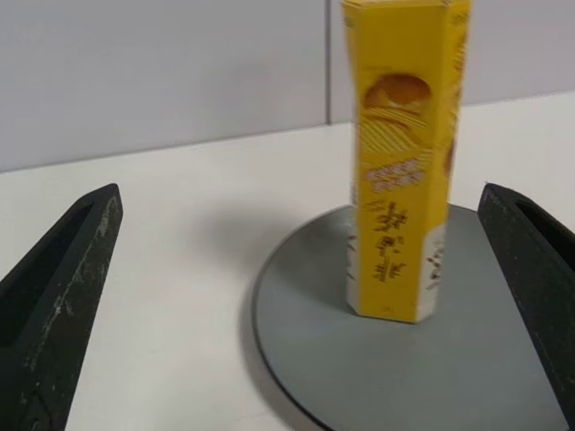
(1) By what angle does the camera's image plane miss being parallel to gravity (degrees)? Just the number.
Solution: 39
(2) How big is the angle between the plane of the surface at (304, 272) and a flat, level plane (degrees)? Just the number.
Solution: 18
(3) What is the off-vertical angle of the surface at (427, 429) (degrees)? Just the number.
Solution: 72
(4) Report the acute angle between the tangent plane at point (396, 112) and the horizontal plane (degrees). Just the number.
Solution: 89
